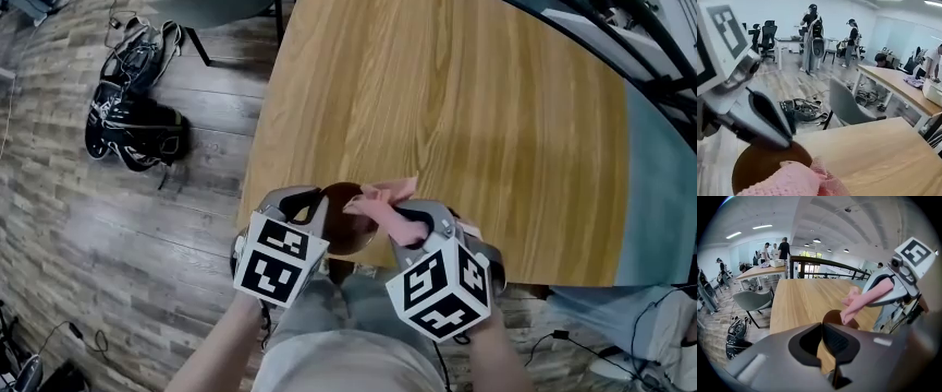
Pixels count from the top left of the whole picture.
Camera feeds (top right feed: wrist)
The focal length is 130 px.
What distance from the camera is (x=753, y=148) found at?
0.524 feet

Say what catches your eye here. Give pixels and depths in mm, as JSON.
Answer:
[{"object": "bowl", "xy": [755, 164], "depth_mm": 158}]

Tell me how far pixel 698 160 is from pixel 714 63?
1.63m

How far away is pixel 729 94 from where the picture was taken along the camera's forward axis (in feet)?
0.37

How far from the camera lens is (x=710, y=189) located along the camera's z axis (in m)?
0.70

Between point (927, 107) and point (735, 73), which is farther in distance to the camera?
point (927, 107)

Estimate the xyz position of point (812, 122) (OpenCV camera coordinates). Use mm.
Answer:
(-99, 336, 1745)

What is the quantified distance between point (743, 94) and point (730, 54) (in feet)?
0.18

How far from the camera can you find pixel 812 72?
11.815 ft

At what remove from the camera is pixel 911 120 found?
228.1 centimetres

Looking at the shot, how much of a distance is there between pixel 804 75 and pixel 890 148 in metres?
3.06

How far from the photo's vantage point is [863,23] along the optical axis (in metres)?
5.37

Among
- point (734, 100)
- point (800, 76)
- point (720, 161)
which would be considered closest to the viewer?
point (734, 100)

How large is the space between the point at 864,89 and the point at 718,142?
2.86 metres

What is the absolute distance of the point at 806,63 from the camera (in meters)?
3.43

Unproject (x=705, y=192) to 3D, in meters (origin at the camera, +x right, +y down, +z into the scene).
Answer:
(-1.051, 0.773, 0.665)

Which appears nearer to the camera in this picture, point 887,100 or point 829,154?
point 829,154

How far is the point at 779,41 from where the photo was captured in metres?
3.25
